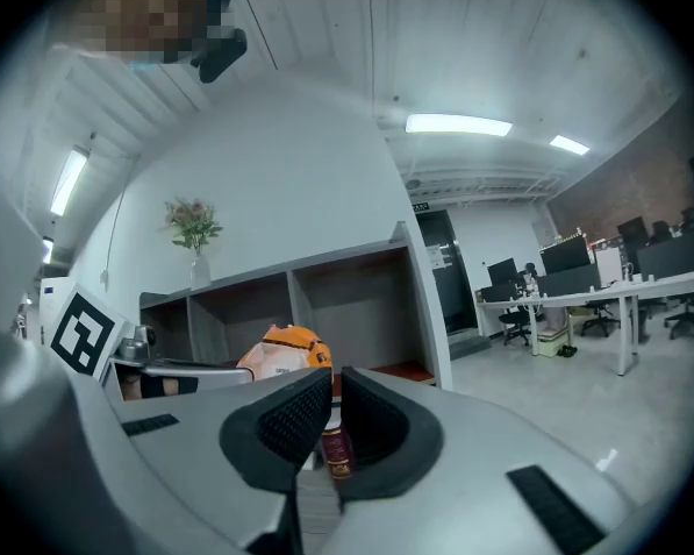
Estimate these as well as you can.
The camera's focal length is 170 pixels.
<question>What is the distance between the camera and pixel (205, 227)? Roughly is fine.</question>
<answer>Its depth is about 0.44 m.</answer>
<question>Does pixel (335, 151) appear closer to the camera than pixel (470, 141) in this picture? Answer yes or no.</question>
<answer>yes</answer>
<question>Pixel (428, 279) vs pixel (245, 235), which is nearer the lens?</question>
<answer>That's pixel (428, 279).</answer>
<question>Pixel (256, 201): less than 0.8 m from camera? Answer yes or no.</question>
<answer>yes</answer>
<question>depth of pixel (333, 121)
Roughly is fine.</question>
<answer>Pixel (333, 121) sits about 0.59 m away.</answer>
<question>If you stretched a string from pixel (428, 279) straight to pixel (245, 235), how long would it be? Roughly is fine.</question>
<answer>My estimate is 0.58 m.</answer>
